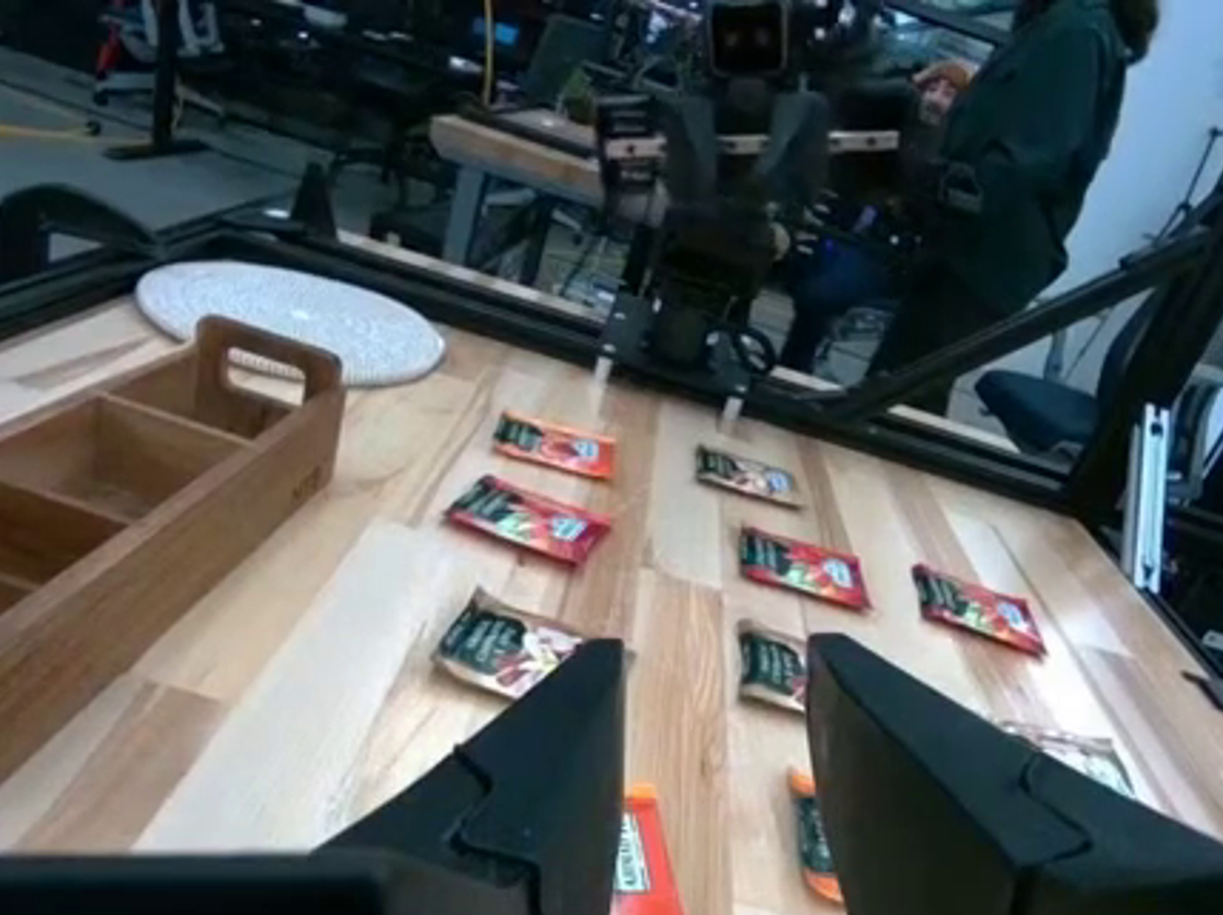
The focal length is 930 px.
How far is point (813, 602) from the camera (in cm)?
50.3
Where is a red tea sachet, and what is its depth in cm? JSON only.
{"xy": [959, 602], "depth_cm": 55.3}
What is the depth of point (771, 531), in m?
0.573
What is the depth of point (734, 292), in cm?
71.3
